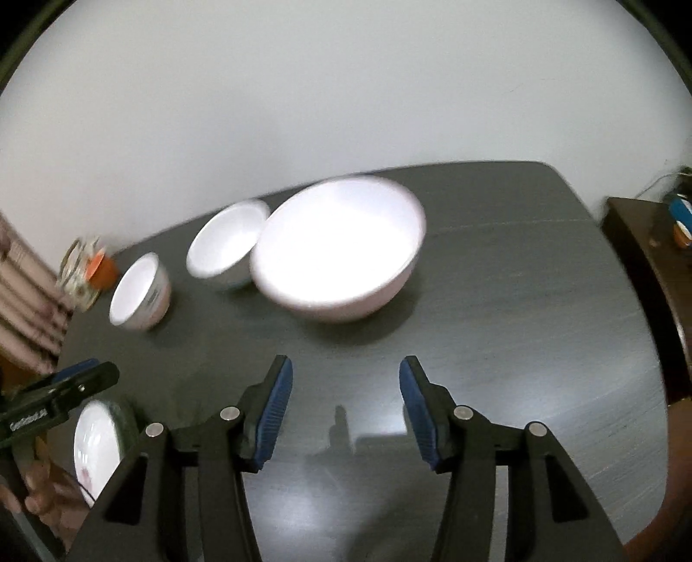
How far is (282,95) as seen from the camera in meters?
0.268

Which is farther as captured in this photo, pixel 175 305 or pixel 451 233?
pixel 175 305

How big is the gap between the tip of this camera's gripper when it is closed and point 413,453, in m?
0.103

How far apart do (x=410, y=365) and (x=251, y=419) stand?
0.064 metres

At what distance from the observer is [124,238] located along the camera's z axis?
454 mm

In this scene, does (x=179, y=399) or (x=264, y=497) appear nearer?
(x=264, y=497)

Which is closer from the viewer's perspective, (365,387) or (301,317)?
(365,387)

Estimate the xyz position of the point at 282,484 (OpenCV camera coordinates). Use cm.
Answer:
(-5.1, 15.3, 17.3)

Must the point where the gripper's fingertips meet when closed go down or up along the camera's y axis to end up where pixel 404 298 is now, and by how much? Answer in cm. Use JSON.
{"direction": "up", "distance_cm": 3.5}

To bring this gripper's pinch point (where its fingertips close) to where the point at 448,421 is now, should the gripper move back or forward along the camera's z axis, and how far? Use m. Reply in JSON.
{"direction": "back", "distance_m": 0.056}

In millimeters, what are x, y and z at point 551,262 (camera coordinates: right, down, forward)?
(228, -38, 227)

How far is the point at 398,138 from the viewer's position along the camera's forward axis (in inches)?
12.61

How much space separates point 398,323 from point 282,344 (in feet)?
0.361

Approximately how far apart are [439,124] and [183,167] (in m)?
0.401

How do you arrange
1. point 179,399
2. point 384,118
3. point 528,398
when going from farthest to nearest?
1. point 384,118
2. point 179,399
3. point 528,398

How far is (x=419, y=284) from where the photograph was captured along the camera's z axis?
250 millimetres

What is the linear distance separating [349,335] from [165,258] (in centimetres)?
36.8

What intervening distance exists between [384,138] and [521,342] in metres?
0.309

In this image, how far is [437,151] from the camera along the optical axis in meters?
0.332

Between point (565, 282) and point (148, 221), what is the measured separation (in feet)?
2.258

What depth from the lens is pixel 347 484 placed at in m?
0.166

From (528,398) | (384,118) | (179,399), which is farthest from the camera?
(384,118)

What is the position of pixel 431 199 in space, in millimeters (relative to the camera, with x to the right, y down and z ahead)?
(113, -127, 316)

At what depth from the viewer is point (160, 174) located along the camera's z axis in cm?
34.4

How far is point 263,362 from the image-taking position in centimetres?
24.1

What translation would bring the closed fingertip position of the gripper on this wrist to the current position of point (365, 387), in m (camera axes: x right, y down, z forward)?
(0.016, 0.038, 0.079)

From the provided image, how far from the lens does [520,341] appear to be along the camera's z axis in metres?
0.194
